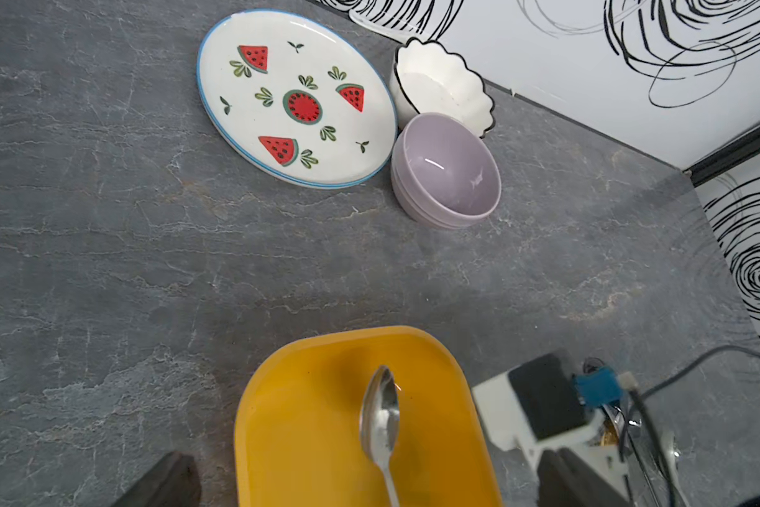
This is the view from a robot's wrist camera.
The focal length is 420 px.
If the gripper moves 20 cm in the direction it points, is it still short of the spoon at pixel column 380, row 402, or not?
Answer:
Nope.
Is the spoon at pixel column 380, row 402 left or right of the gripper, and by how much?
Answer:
Right 0.8 cm.
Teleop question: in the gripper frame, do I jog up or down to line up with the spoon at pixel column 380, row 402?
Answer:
Down.
